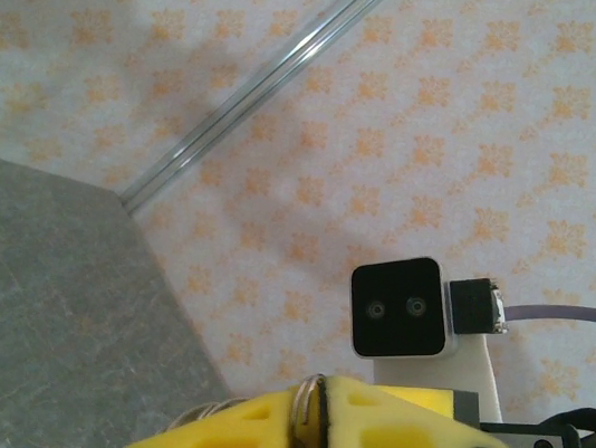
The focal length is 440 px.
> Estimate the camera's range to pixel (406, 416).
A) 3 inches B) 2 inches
A
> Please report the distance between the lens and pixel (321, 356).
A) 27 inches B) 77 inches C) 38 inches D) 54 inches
A
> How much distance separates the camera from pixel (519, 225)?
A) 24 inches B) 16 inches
A
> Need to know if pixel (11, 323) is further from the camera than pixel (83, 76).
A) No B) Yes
A
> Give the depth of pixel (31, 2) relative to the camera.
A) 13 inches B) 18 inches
B
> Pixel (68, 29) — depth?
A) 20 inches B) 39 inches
A
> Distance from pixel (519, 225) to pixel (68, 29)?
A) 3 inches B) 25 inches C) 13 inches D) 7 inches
B
